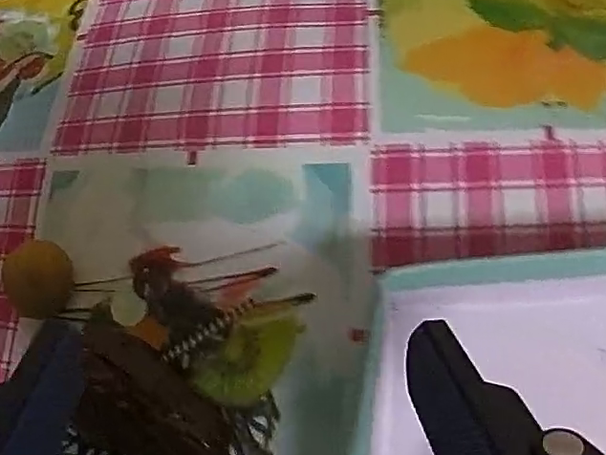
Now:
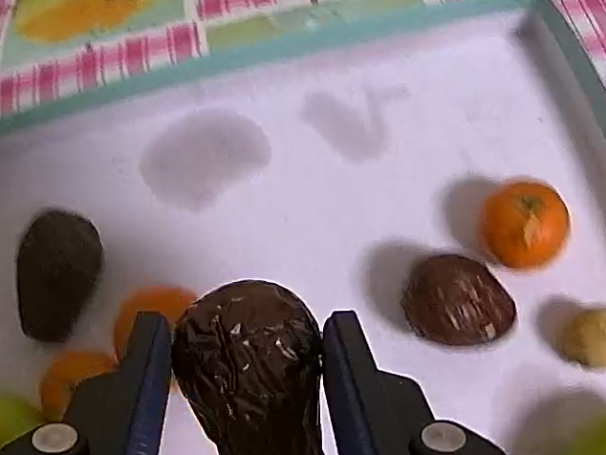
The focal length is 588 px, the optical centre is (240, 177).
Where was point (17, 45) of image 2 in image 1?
[409, 90]
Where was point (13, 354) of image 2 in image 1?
out of view
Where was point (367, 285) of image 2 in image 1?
out of view
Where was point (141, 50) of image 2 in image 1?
out of view
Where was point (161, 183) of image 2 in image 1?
out of view
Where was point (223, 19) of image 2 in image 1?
out of view
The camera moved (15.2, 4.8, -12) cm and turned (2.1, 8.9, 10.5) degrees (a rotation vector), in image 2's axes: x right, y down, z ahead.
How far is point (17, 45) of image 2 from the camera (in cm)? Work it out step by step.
Same point in image 1: (409, 90)
Lens distortion: too large to triangulate
Estimated depth ≈ 32.1 cm
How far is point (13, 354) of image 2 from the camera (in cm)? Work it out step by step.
Same point in image 1: out of view, so can't triangulate
Estimated depth ≈ 24.0 cm
